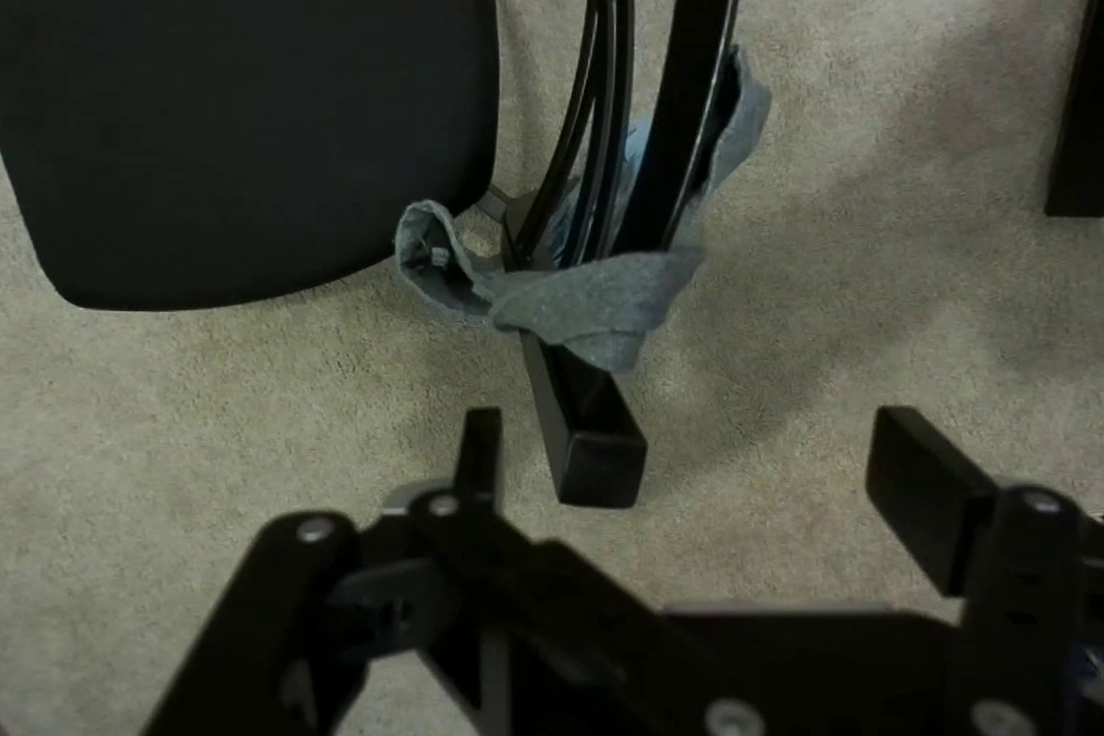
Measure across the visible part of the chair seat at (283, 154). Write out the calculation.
True size ≈ 40.7 cm
Edge pixels: (2, 154), (493, 154)
Size in pixels = 493 − 2 = 491 px
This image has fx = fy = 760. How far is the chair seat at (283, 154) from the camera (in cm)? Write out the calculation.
Distance from the camera = focal length × true size ÷ size in pixels = 760 × 40.7 ÷ 491 = 63.0 cm
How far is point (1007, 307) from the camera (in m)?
1.076
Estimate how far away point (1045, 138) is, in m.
0.999
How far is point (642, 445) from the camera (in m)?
0.228
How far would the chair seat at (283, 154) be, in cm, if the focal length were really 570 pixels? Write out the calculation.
Distance from the camera = focal length × true size ÷ size in pixels = 570 × 40.7 ÷ 491 = 47.2 cm
